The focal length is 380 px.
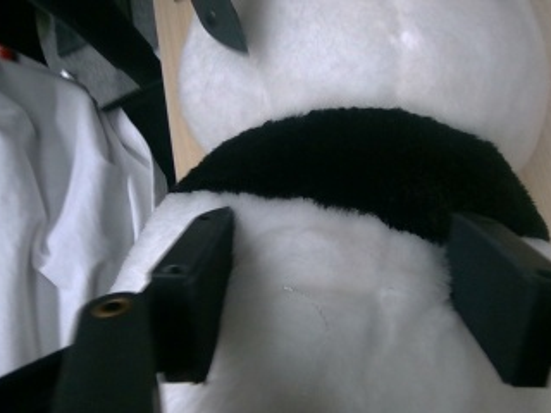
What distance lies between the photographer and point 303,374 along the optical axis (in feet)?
0.245

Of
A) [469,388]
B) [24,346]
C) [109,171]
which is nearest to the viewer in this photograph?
[469,388]

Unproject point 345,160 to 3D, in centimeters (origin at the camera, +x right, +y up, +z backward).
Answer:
(1.8, 1.2, -9.5)

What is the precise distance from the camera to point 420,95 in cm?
9.7

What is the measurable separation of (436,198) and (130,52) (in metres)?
0.508

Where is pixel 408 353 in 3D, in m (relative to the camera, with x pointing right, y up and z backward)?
(0.028, -0.031, -0.077)

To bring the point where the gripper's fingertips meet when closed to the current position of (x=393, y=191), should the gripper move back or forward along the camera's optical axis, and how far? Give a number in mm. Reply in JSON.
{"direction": "back", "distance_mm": 21}

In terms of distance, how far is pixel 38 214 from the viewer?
0.302 m

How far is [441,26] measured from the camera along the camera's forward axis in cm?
9.8

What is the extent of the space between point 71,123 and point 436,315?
1.178 feet

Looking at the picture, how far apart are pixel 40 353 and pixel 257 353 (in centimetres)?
28.1

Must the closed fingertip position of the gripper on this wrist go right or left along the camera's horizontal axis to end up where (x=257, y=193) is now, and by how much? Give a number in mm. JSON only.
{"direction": "left", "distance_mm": 22}

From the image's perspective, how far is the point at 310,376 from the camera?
75 mm

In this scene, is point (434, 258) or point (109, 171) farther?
point (109, 171)

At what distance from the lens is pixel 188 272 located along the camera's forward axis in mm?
68

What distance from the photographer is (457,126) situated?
0.098 meters

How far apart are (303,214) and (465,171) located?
4.2 centimetres

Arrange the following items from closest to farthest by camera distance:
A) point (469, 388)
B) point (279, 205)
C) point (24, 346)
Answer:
point (469, 388), point (279, 205), point (24, 346)

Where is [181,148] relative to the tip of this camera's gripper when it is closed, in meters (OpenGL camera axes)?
(-0.078, 0.044, -0.138)

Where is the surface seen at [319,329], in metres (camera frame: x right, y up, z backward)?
(0.009, -0.026, -0.078)

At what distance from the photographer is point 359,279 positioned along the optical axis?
83 millimetres

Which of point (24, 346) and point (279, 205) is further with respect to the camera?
point (24, 346)

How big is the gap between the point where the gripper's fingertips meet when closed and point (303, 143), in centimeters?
2.8

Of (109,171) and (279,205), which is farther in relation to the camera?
(109,171)

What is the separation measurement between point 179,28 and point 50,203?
0.172 metres

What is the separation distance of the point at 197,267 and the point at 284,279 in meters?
0.023

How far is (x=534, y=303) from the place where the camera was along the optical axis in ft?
0.198
